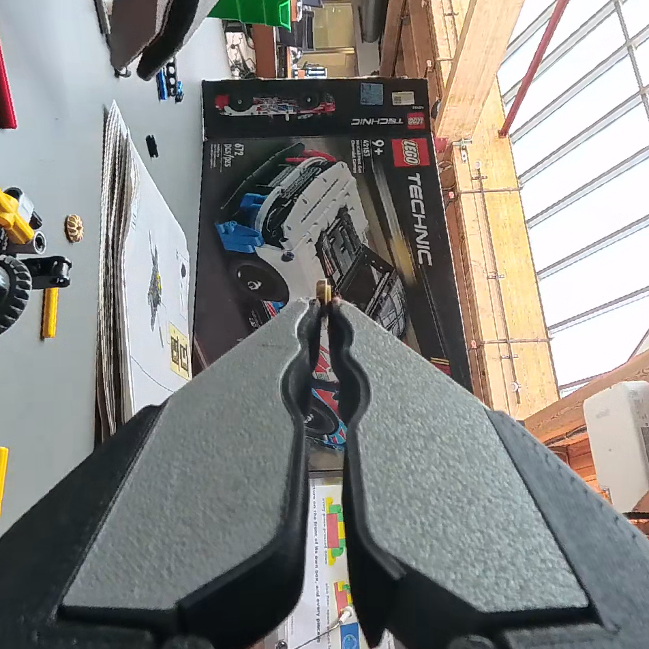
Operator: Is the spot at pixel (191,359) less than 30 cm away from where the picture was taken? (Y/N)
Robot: N
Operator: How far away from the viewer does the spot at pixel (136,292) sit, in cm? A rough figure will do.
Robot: 35 cm
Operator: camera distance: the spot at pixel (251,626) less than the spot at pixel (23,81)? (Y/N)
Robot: Y
